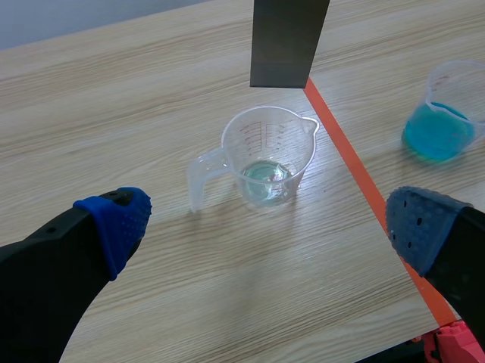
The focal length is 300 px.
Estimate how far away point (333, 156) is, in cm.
38.5
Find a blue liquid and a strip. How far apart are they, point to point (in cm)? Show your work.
Blue liquid: at (436, 134), depth: about 34.5 cm
Strip: at (438, 306), depth: about 30.0 cm
Gap in the image plane: about 18.7 cm
Depth gap = 34.5 - 30.0 = 4.5 cm
Distance = sqrt(gap in the image plane^2 + depth gap^2) = sqrt(18.7^2 + 4.5^2) = 19.2 cm
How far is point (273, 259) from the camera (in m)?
0.33
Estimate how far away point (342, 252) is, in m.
0.33
